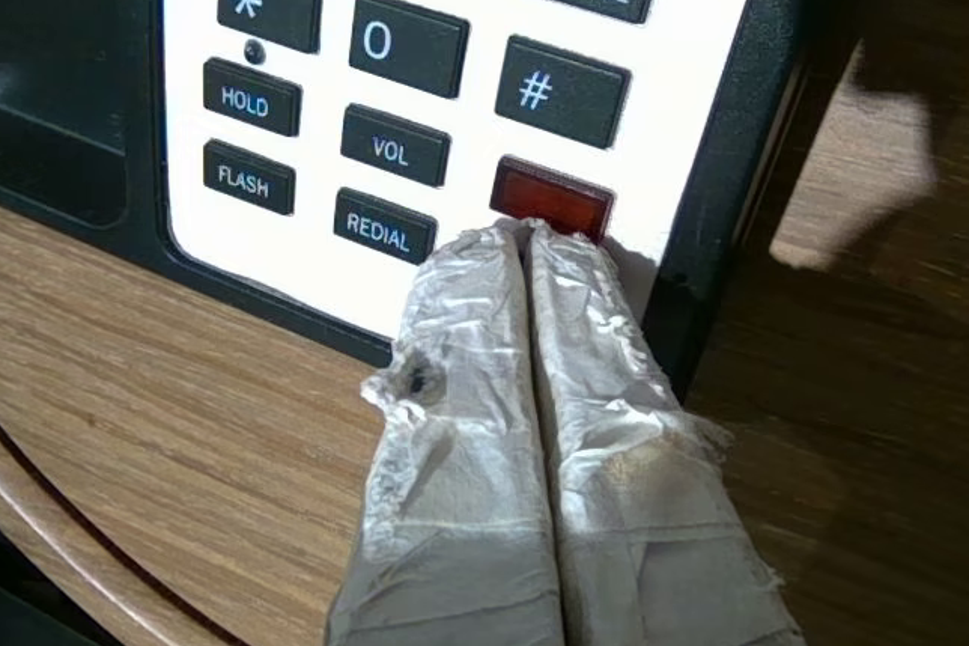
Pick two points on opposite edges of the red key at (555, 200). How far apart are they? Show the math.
Real span ≈ 1.5 cm
Endpoints: (494, 182), (608, 216)
Span in the image = √((608 − 494)² + (216 − 182)²) = 119 px
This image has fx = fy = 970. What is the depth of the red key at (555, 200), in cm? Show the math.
Distance = focal length × real span ÷ span in the image = 970 × 1.5 ÷ 119 = 12.2 cm
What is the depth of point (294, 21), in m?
0.12
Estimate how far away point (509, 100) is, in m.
0.12
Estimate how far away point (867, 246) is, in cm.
13.9
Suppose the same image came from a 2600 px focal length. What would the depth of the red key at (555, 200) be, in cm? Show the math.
Distance = focal length × real span ÷ span in the image = 2600 × 1.5 ÷ 119 = 32.8 cm
